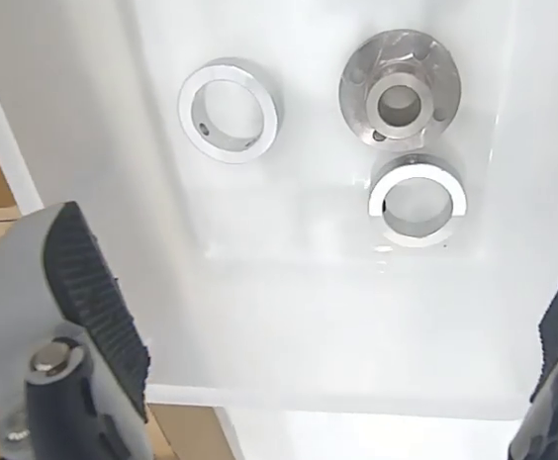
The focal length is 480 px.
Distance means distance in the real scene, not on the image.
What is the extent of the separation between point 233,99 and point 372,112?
73mm

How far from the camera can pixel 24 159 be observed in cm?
17.2

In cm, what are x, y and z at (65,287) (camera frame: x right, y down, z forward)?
(-4.3, 1.2, 9.9)

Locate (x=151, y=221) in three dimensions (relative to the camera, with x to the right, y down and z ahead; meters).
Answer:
(-0.075, -0.005, 0.290)

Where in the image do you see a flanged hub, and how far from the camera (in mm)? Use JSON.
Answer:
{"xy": [402, 95], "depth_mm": 203}

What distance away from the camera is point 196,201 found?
278mm

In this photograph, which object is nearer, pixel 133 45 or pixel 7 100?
pixel 7 100

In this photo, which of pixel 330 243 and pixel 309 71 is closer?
pixel 309 71

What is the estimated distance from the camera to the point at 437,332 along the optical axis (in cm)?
26.5

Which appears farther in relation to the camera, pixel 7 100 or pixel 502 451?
pixel 502 451

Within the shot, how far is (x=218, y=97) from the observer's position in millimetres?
241

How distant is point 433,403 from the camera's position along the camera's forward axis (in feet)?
0.632

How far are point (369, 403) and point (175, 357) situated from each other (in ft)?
0.320

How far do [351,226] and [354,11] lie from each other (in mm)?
113

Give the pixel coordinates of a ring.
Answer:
(418, 201)

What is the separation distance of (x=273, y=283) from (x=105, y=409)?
21.8cm

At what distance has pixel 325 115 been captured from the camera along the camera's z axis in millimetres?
235

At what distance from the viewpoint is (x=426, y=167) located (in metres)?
0.222

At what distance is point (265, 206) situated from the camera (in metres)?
0.270
